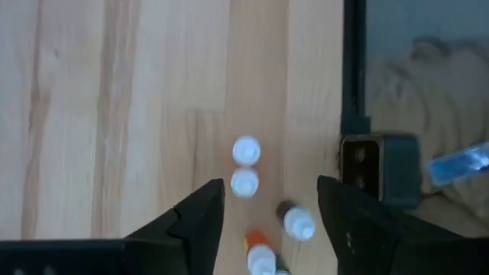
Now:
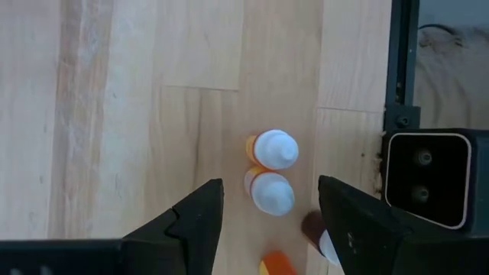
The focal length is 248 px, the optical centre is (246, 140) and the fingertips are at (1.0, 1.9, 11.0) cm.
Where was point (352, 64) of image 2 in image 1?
[313, 86]
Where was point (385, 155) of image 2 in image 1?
[340, 155]
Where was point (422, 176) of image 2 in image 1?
[360, 169]
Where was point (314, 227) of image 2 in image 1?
[283, 210]
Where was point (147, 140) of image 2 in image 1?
[159, 149]
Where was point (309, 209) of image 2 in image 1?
[283, 198]
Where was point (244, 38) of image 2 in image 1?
[227, 70]
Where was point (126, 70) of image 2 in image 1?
[144, 99]
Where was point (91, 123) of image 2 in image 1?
[120, 137]
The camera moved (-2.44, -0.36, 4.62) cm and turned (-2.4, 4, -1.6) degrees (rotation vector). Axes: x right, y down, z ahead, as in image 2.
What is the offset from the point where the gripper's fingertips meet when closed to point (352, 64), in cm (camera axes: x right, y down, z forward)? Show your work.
Match in image 1: (313, 86)
Lens distortion: small
Without the rotation = (313, 86) rotated by (2.4, -4, 1.6) degrees = (297, 78)
Shift in x = 297 - 352 = -55 px
Pixels from centre = 297 - 246 = 51 px
Depth = (focal length * move right - pixels from centre * move ahead) / shift = (248 * (-2.44) - 51 * 4.62) / (-55) = (-605.12 - 235.62) / (-55) = -840.74 / (-55) = 15.3 cm
Right of the camera = (x - centre x) * depth / focal length = (352 - 246) * 15.3 / 248 = 6.5 cm
Down from the camera = (y - centre y) * depth / focal length = (64 - 140) * 15.3 / 248 = -4.7 cm
From the fingertips = (right, down, depth) - fingertips = (6.5, -4.7, 15.3) - (1.0, 1.9, 11.0) = (5.5, -6.6, 4.3) cm
If I closed now, would that point be between the fingertips? no
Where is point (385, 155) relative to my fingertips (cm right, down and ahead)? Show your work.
Match in image 1: (340, 155)
Lens distortion: small
Without the rotation = (340, 155) rotated by (2.4, -4, 1.6) degrees = (320, 147)
Shift in x = 320 - 385 = -65 px
Pixels from centre = 320 - 246 = 74 px
Depth = (focal length * move right - pixels from centre * move ahead) / shift = (248 * (-2.44) - 74 * 4.62) / (-65) = (-605.12 - 341.88) / (-65) = -947 / (-65) = 14.6 cm
Right of the camera = (x - centre x) * depth / focal length = (385 - 246) * 14.6 / 248 = 8.2 cm
Down from the camera = (y - centre y) * depth / focal length = (155 - 140) * 14.6 / 248 = 0.9 cm
From the fingertips = (right, down, depth) - fingertips = (8.2, 0.9, 14.6) - (1.0, 1.9, 11.0) = (7.2, -1.0, 3.6) cm
If I closed now, would that point be between the fingertips? no
